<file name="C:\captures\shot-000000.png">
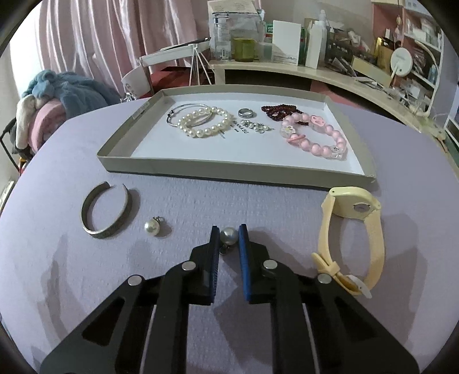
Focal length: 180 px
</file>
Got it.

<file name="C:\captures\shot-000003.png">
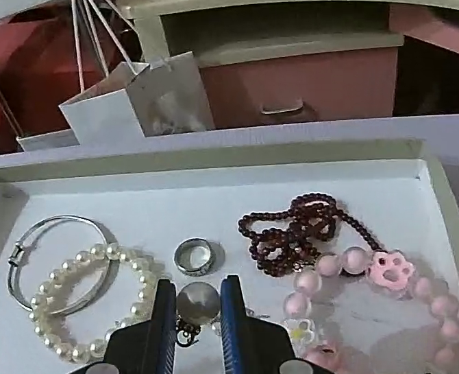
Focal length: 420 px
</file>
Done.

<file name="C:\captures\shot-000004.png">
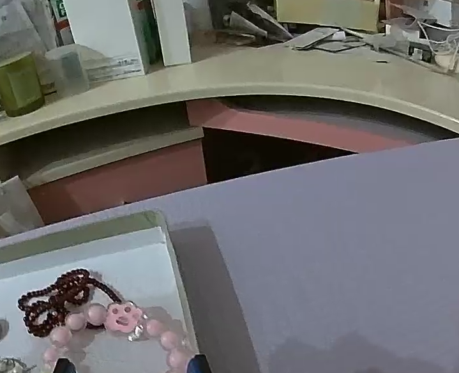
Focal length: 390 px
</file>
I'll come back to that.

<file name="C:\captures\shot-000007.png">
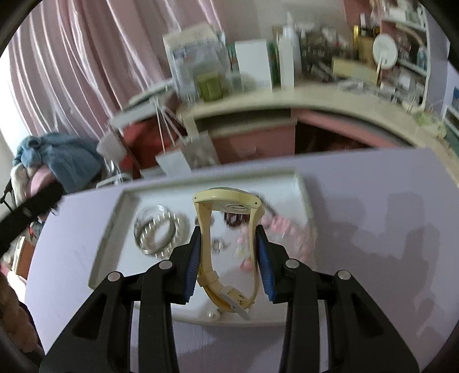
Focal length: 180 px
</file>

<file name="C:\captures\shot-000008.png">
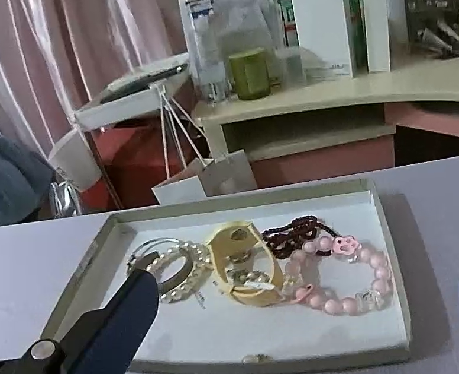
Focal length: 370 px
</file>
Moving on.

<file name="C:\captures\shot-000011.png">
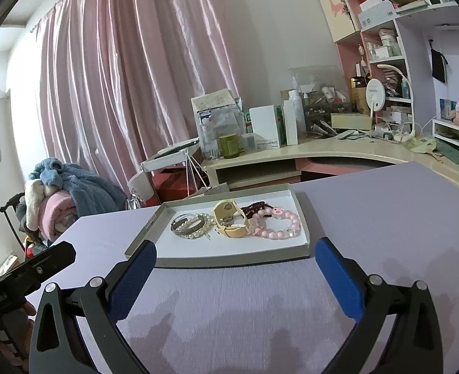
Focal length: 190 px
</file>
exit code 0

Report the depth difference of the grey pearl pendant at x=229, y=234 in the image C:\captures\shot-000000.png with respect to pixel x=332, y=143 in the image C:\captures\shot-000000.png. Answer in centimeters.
-7.2 cm
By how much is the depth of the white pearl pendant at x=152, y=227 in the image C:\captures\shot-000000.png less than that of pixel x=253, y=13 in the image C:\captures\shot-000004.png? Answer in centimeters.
64.6 cm
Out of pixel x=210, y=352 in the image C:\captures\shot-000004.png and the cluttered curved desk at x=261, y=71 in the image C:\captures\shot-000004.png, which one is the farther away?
the cluttered curved desk at x=261, y=71 in the image C:\captures\shot-000004.png
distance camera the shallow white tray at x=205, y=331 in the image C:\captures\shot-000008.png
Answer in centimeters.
27.5 cm
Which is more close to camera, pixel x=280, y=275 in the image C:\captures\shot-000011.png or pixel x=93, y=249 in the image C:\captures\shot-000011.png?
pixel x=280, y=275 in the image C:\captures\shot-000011.png
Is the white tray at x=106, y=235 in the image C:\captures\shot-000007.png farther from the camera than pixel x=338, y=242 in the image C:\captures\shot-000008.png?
no
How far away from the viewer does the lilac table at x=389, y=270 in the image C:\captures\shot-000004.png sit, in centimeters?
24.7 cm
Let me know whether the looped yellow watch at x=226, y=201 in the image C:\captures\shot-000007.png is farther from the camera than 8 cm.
yes
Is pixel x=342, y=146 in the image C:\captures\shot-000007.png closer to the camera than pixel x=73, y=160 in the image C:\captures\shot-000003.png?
no
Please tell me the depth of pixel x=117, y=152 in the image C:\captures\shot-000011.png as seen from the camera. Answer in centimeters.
105.5 cm
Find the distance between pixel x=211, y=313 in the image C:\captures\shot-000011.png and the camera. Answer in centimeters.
18.8 cm
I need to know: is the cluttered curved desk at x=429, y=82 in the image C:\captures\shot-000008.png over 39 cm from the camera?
yes
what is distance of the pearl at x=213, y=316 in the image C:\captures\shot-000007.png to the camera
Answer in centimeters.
14.8 cm
